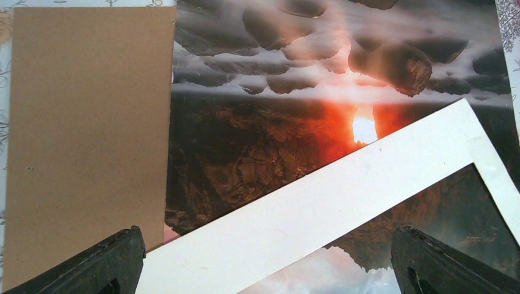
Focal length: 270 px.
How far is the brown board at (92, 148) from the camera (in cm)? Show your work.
True size ≈ 10.3 cm
Opposite edges: (9, 145), (167, 151)
Apparent size = √((167 − 9)² + (151 − 145)²) = 158 px
Depth = focal length × true size ÷ apparent size = 270 × 10.3 ÷ 158 = 17.6 cm
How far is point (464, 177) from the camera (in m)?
0.215
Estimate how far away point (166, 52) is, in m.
0.201
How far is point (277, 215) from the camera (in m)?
0.189
